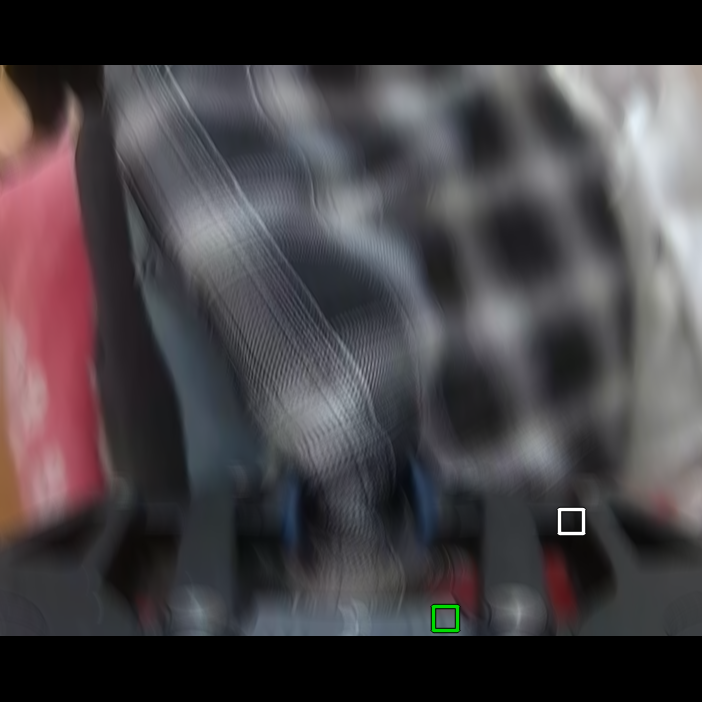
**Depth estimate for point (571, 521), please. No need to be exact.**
88 mm

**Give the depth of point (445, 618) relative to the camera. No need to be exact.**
63 mm

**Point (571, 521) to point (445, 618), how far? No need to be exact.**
37 mm

